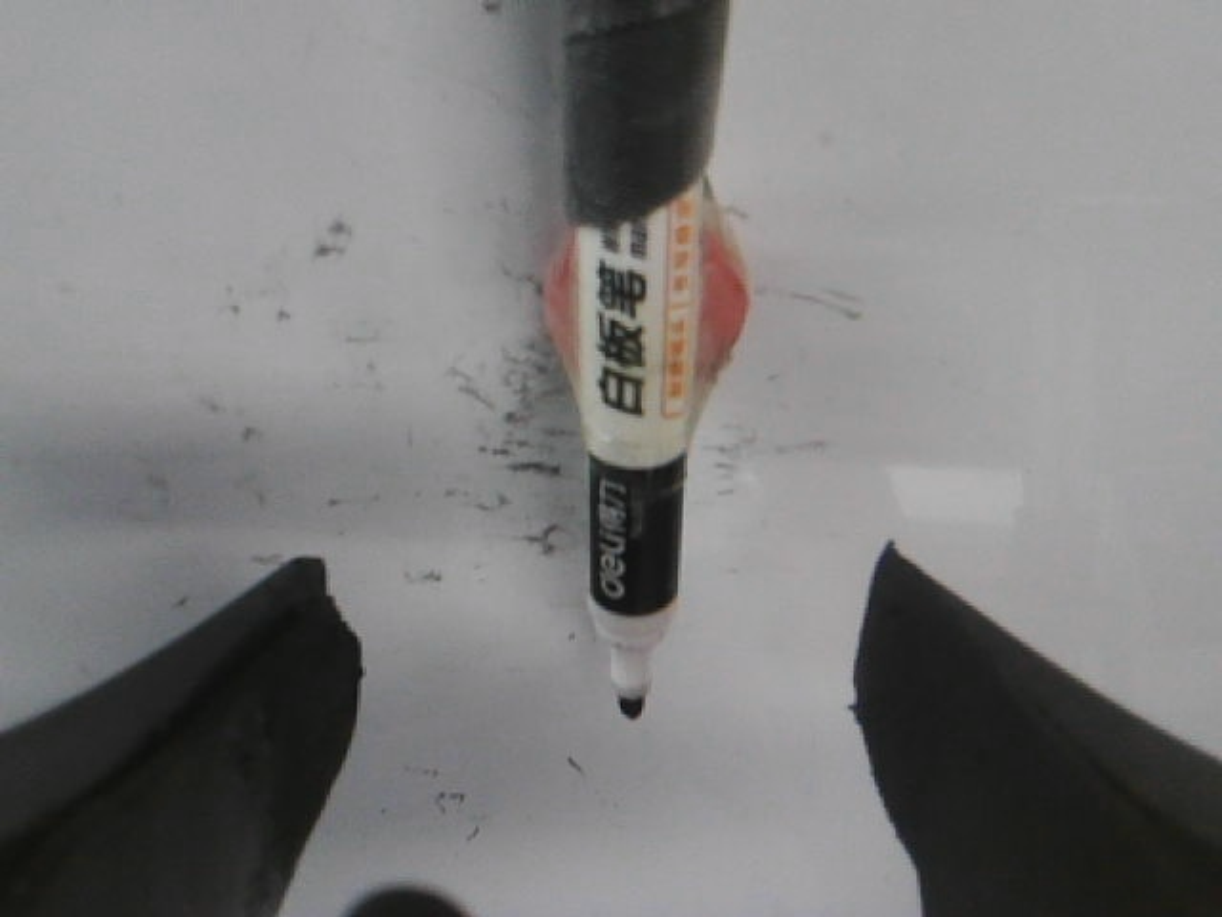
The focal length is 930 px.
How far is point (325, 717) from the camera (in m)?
0.103
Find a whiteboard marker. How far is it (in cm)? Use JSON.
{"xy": [631, 442], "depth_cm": 12.6}
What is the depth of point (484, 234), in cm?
13.9
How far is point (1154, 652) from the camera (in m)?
0.185
